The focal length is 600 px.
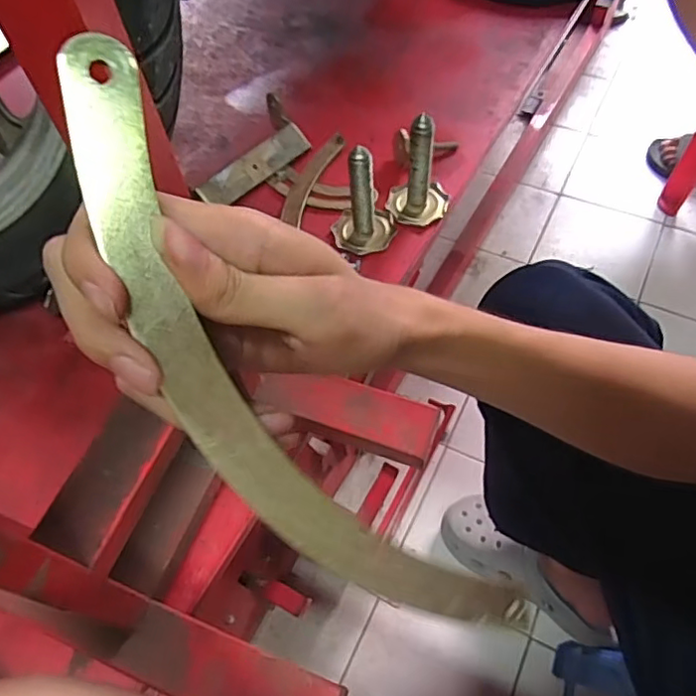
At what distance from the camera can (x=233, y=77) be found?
27.17 inches

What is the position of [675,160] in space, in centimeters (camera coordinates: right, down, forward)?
(66.7, -38.2, 122.4)

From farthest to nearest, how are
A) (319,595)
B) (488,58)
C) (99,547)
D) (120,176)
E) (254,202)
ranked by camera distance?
(319,595) > (488,58) > (254,202) > (99,547) > (120,176)

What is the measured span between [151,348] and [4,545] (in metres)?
0.112

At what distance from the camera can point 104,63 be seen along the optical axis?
0.538ft

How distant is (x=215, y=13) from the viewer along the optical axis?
771mm

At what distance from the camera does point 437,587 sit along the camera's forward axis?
22.4 centimetres

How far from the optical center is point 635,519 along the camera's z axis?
1.496 feet

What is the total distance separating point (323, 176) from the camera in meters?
0.577

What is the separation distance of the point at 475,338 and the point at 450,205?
0.319 meters

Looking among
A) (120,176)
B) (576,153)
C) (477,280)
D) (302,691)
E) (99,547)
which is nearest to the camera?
(120,176)

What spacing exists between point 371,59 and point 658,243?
739 millimetres

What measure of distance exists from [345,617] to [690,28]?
1054 millimetres

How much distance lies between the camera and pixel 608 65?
4.866ft

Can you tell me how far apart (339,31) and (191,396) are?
670mm

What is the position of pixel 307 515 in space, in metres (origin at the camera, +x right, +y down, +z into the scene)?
(-0.014, 0.057, 0.202)

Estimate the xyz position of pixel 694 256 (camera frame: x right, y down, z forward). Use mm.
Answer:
(654, -173, 1135)

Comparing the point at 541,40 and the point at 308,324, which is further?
the point at 541,40

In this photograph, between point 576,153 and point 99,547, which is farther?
point 576,153

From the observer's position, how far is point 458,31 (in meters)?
0.702

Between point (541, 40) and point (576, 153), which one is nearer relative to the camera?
point (541, 40)

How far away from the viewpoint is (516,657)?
2.564ft

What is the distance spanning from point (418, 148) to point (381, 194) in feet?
0.258
